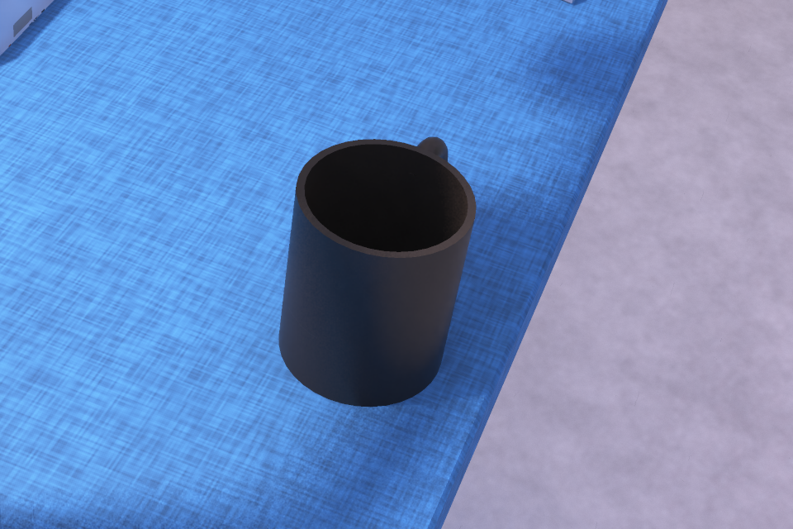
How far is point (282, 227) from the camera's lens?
59.8cm

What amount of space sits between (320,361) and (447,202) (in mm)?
76

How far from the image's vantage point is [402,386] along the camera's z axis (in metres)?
0.53

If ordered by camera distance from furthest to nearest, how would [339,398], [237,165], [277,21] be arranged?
[277,21], [237,165], [339,398]

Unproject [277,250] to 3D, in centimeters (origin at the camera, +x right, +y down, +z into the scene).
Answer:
(-5.0, -0.6, 58.7)

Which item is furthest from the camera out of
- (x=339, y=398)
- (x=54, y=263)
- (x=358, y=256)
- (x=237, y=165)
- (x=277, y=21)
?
(x=277, y=21)

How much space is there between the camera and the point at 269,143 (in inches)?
25.14

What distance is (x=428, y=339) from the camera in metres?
0.52

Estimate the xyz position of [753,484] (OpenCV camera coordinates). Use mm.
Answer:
(344, 212, 1348)

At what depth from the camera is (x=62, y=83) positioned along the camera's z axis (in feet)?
2.13

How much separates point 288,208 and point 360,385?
11.5 cm

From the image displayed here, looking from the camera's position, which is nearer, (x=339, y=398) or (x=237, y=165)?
(x=339, y=398)

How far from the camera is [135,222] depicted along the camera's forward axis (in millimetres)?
588

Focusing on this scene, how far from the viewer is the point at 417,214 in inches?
21.30

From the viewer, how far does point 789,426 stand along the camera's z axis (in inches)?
55.55

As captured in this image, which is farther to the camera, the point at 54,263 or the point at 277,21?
the point at 277,21

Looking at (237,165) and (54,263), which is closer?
(54,263)

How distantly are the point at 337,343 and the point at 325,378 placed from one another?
21mm

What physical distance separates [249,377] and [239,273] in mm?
57

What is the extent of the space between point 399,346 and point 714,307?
107.3 centimetres

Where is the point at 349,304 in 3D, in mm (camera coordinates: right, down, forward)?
(-17, 14, 496)

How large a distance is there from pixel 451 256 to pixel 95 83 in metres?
0.24

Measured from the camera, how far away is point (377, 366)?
515mm
